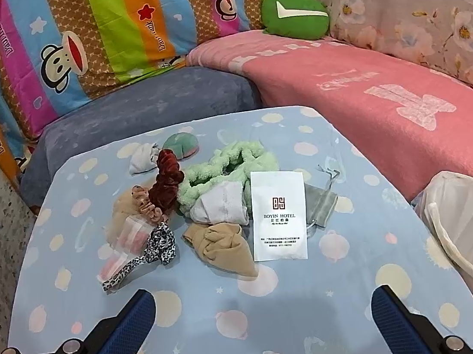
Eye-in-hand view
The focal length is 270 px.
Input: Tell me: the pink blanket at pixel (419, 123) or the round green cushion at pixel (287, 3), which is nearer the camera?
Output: The pink blanket.
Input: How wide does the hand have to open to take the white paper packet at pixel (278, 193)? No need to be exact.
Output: 7 centimeters.
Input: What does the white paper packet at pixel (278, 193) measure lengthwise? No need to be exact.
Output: 11 centimeters.
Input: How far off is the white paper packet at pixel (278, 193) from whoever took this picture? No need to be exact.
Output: 33 centimeters.
